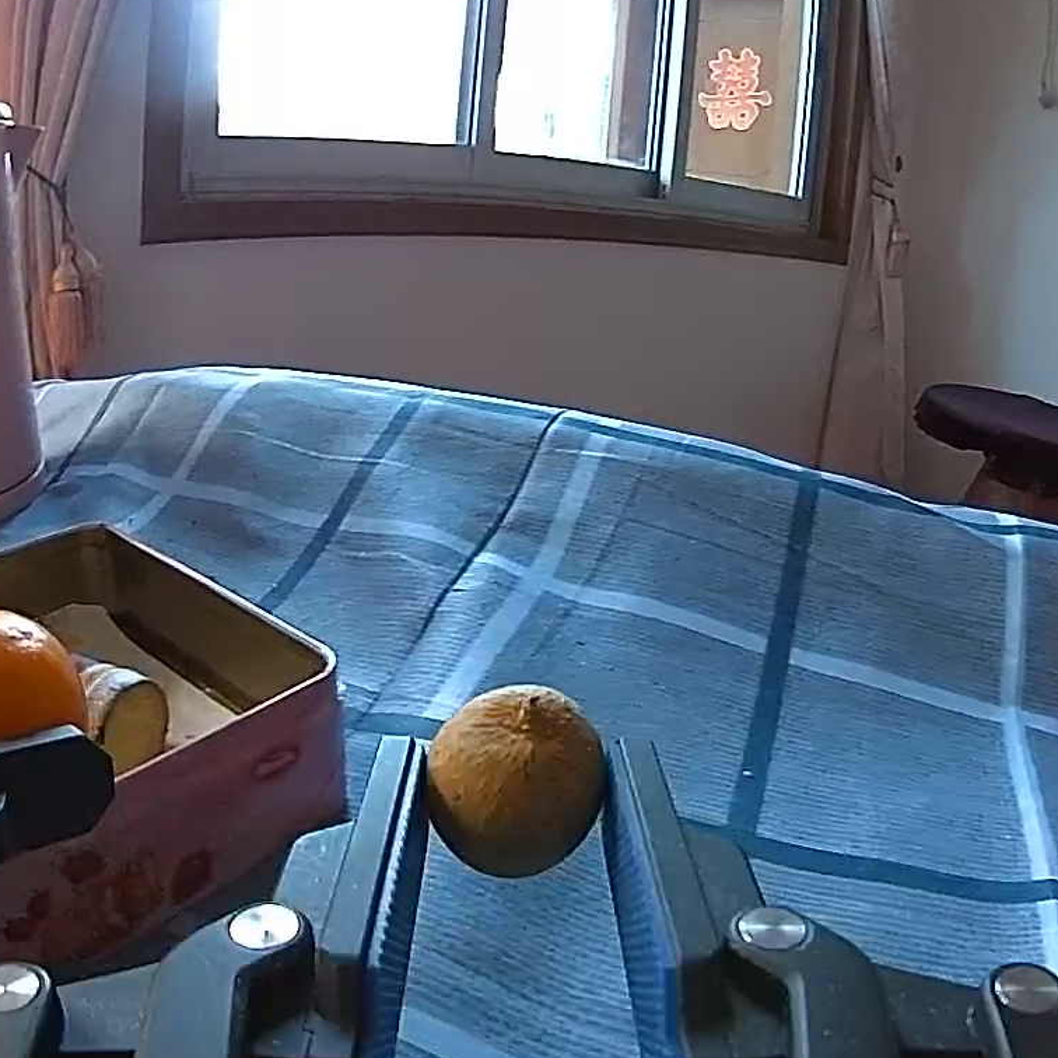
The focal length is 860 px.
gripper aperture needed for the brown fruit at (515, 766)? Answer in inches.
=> 0.9 inches
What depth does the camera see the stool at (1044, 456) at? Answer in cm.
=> 162.9 centimetres
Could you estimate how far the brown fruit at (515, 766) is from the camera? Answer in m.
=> 0.106 metres
